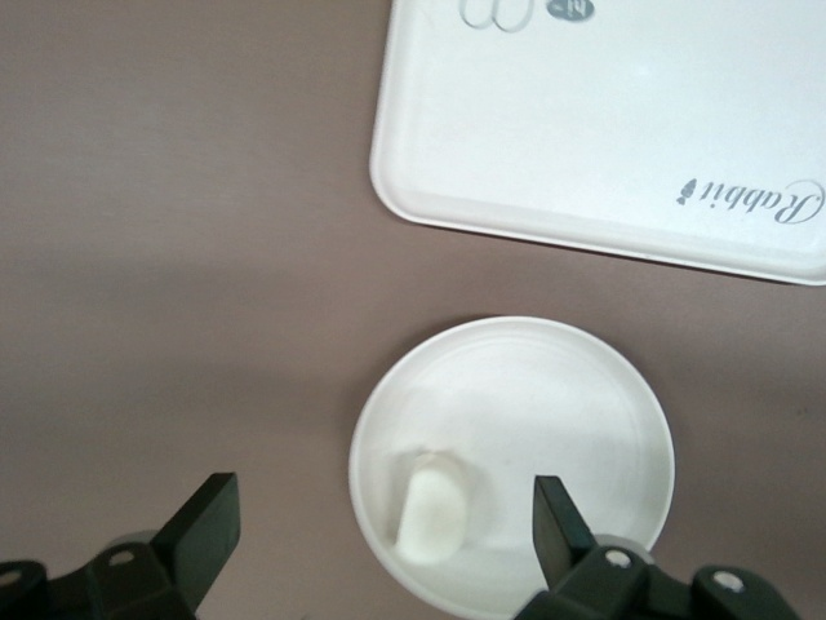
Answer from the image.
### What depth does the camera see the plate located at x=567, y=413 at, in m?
0.321m.

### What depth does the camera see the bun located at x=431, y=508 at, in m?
0.307m.

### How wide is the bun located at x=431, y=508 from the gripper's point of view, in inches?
Somewhere near 1.6in.

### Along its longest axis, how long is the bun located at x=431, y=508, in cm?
6.7cm end to end.

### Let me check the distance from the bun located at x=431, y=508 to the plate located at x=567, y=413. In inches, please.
Roughly 4.1in in a straight line.

